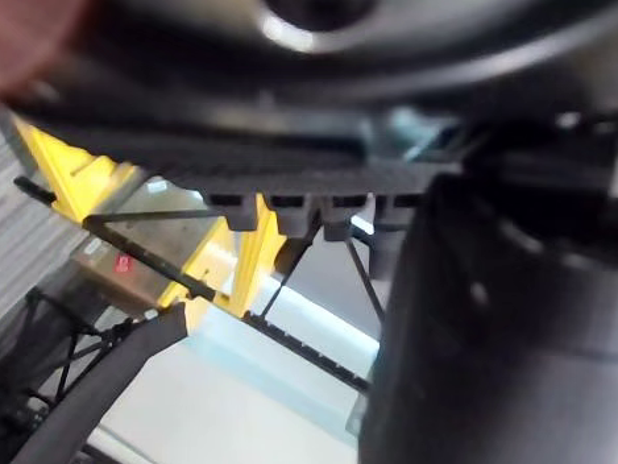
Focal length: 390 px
Q: Say whether the spot at pixel (386, 454) is located less than 0.1 m from the camera that shot this. (yes/no)
A: yes
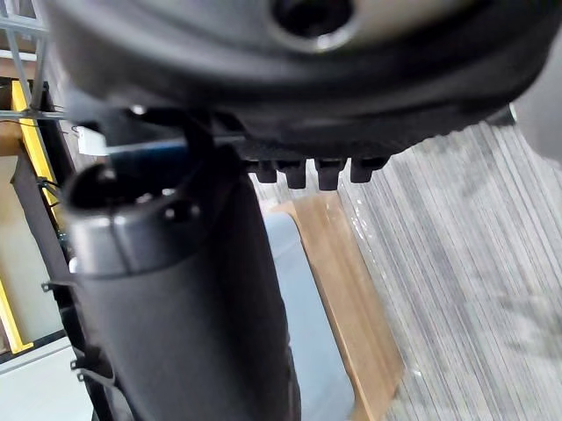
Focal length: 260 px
Q: Say whether the spot at pixel (277, 223) is located less than 0.4 m from the camera that shot this. (yes/no)
A: no
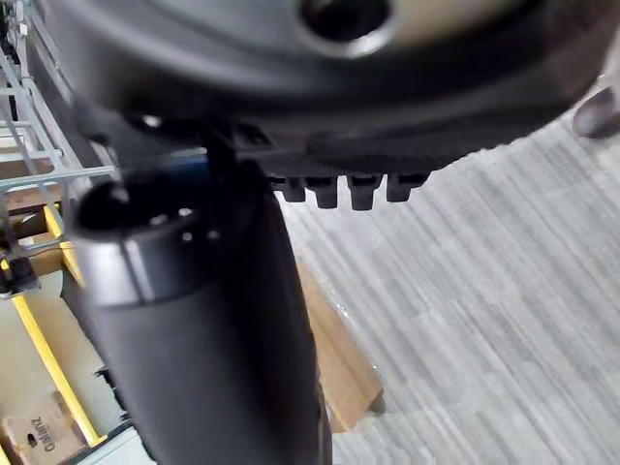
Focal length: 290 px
Q: Say whether the spot at pixel (146, 141) is located less than 0.1 m from the camera that shot this. (yes/no)
A: yes
